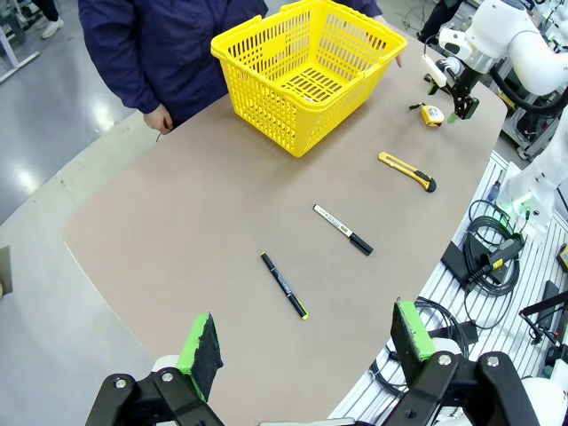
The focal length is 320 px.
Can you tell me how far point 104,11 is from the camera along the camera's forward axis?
0.524 meters

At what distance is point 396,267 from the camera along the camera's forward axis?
567 mm

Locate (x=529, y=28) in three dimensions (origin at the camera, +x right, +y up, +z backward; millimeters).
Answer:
(452, 343, -385)

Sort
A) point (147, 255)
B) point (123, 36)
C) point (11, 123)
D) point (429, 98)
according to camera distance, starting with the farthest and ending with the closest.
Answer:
point (11, 123) > point (429, 98) > point (123, 36) > point (147, 255)

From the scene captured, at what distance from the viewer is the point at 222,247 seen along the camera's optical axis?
55.3 centimetres

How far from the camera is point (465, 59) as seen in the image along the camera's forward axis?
51.8 cm

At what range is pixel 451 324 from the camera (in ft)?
2.108

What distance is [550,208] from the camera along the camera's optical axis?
74.6 centimetres

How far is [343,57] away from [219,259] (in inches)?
22.03

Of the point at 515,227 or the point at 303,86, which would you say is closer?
the point at 303,86

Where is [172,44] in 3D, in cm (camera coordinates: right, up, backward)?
(-26.0, 40.4, -65.4)

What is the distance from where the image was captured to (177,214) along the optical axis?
572 millimetres

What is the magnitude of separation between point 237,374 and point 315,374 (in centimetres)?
12.4

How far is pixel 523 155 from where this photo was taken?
77.76 inches

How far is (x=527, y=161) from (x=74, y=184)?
3152 mm

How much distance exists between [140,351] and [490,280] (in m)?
1.334

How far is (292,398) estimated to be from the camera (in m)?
0.451

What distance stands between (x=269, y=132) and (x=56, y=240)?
141.4 centimetres

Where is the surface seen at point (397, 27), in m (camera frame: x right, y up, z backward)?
(1.130, 1.865, -2.653)

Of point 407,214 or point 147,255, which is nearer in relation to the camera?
point 147,255

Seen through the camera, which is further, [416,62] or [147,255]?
[416,62]

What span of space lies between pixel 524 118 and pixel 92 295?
10.025ft

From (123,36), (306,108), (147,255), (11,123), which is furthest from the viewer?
(11,123)
